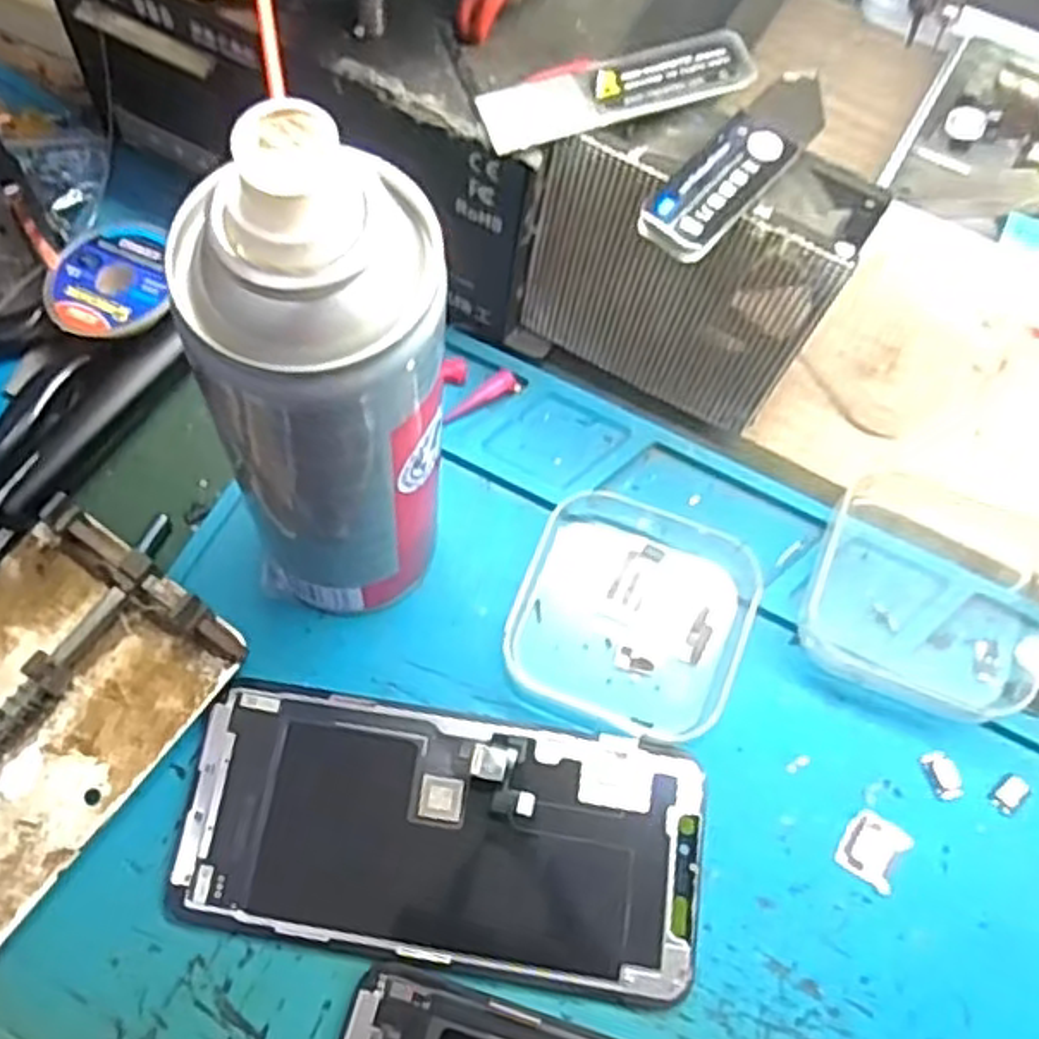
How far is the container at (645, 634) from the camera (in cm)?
28.1
